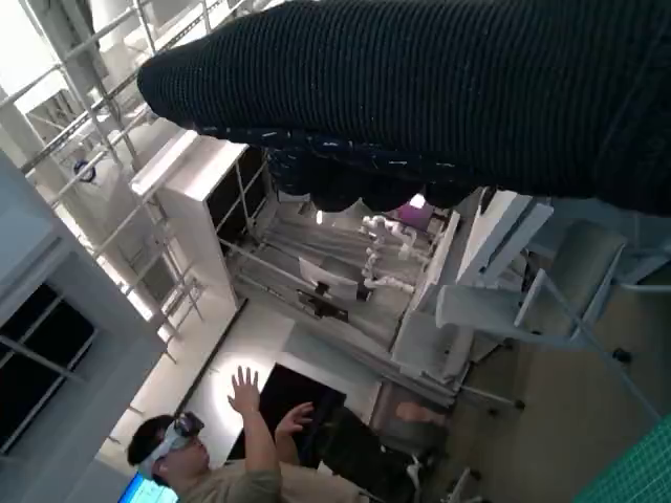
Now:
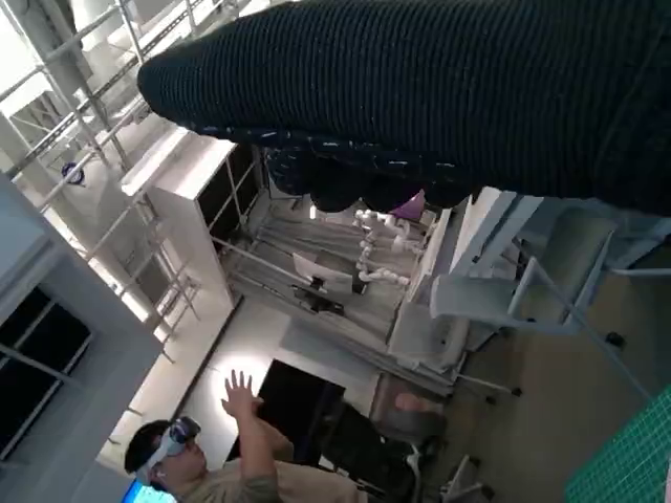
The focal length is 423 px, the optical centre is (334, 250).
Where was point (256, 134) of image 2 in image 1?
on the gripper
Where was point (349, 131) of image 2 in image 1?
on the gripper
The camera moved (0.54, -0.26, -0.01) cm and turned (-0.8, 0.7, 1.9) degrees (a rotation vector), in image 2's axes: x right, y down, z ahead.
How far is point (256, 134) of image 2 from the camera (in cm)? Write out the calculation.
Same point in image 1: it moves with the camera, so can't triangulate
Depth ≈ 8.3 cm
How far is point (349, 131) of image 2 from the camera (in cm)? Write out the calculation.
Same point in image 1: it moves with the camera, so can't triangulate
Depth ≈ 7.4 cm
